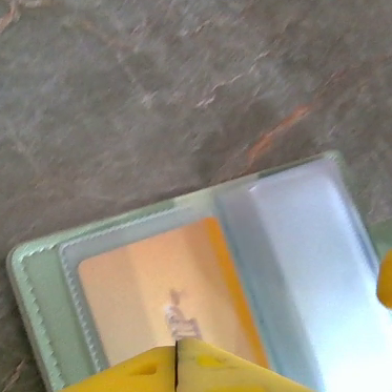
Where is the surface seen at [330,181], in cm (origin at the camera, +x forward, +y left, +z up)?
(19.1, -6.1, 0.7)

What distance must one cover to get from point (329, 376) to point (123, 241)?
3.63 inches

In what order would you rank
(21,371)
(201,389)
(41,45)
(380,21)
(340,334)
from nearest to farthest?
(201,389) < (21,371) < (41,45) < (340,334) < (380,21)

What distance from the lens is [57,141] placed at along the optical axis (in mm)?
130

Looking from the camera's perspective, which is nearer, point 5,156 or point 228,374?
point 228,374

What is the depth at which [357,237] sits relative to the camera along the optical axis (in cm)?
18.8

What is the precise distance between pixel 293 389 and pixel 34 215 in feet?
0.283

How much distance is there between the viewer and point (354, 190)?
21.1 centimetres

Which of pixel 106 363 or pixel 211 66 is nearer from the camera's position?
pixel 106 363

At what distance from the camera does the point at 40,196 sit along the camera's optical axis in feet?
0.401

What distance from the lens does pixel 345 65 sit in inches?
9.38

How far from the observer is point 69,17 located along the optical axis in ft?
0.474

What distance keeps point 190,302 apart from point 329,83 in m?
0.149

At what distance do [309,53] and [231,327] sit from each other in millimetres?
151

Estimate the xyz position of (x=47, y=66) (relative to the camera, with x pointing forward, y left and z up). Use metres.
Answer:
(0.135, 0.049, 0.042)

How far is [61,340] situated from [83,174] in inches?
2.02

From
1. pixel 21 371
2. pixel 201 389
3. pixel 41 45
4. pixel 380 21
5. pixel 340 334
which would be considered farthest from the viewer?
pixel 380 21

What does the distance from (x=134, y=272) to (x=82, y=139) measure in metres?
0.047

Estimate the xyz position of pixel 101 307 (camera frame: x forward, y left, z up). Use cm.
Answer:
(12.0, 2.8, -3.3)

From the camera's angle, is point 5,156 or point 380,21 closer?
point 5,156

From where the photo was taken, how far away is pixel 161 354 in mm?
82

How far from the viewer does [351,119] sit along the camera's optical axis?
22.7 centimetres

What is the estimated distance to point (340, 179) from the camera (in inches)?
7.80
